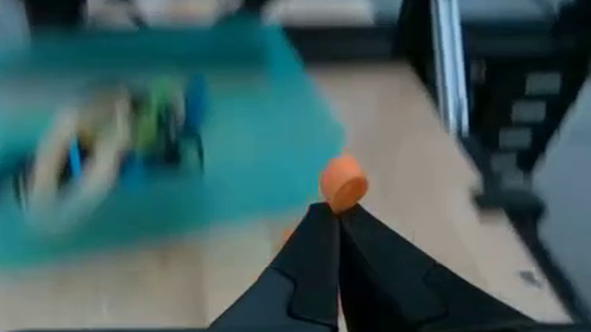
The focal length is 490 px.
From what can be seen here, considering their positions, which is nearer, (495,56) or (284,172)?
(284,172)

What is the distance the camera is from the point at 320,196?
0.362m

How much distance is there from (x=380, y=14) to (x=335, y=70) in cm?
12.2

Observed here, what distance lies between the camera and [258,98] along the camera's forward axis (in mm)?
457

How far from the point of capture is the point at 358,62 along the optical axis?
52.2 centimetres

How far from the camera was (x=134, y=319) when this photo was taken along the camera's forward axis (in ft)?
0.973

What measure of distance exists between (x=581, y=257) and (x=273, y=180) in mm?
1373

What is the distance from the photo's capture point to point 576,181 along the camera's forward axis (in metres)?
1.632

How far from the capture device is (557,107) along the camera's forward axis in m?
0.599

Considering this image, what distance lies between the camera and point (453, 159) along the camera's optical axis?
0.427 metres

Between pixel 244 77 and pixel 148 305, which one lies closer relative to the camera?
pixel 148 305

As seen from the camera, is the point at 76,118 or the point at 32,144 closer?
the point at 76,118

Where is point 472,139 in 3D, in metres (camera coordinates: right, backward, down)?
(0.161, -0.448, -0.025)

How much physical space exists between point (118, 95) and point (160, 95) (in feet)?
0.107

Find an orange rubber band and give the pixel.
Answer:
[344, 183]

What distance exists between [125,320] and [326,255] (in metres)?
0.253

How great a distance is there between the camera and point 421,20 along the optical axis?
0.496 m

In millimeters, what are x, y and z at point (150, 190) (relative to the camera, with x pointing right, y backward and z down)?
(-89, -299, 15)
